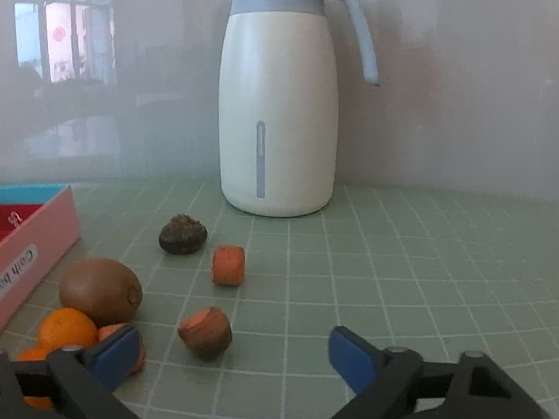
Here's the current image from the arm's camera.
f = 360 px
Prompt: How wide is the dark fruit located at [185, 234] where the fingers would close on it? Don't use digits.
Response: four centimetres

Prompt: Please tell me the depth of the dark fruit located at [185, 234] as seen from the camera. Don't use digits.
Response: thirty-one centimetres

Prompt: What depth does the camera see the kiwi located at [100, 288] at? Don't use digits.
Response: twenty-one centimetres

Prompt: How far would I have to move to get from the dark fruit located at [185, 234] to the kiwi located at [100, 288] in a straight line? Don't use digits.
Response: eleven centimetres

